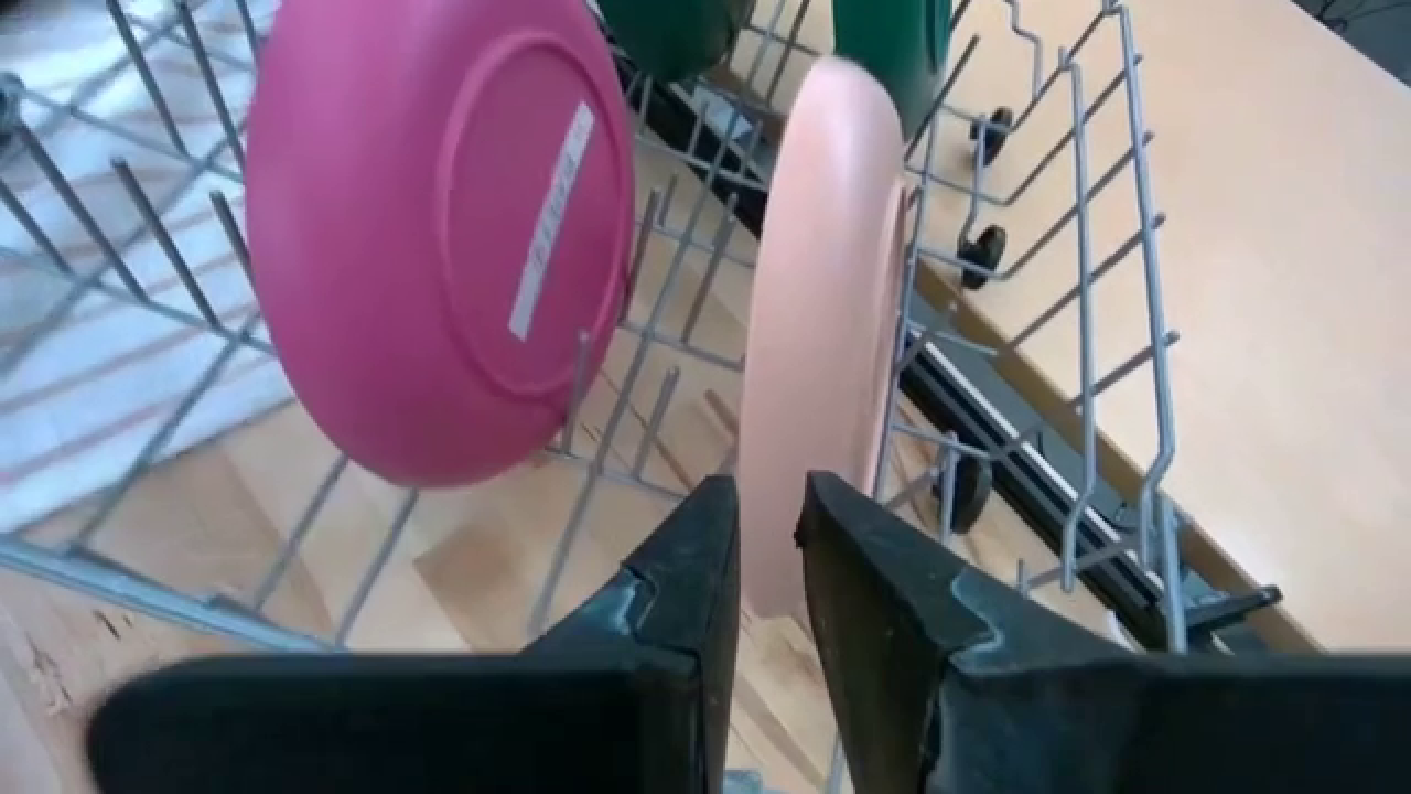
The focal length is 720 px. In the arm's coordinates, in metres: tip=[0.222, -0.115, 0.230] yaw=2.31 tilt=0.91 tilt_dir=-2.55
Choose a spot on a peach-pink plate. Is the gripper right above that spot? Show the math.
Peach-pink plate: at (821, 309)
Going straight down, the gripper lands at: (626, 707)
Offset right in the picture ≈ 0.020 m
Offset up in the picture ≈ 0.059 m
Picture right, in the arm's axes = (cos(yaw), sin(yaw)) = (cos(2.31), sin(2.31)) = (-0.674, 0.739)
Picture up, in the arm's axes = (-sin(yaw), cos(yaw)) = (-0.739, -0.674)
Move = offset right × picture right + offset up × picture up = 0.020 × (-0.674, 0.739) + 0.059 × (-0.739, -0.674) = (-0.057, -0.025) m
Target = tip + move = (0.222, -0.115) + (-0.057, -0.025) = (0.165, -0.140) m
Distance to move = √((-0.057)² + (-0.025)²) = 0.062 m
Lined up (within 0.02 m)? 0.062 ≥ 0.02, so no
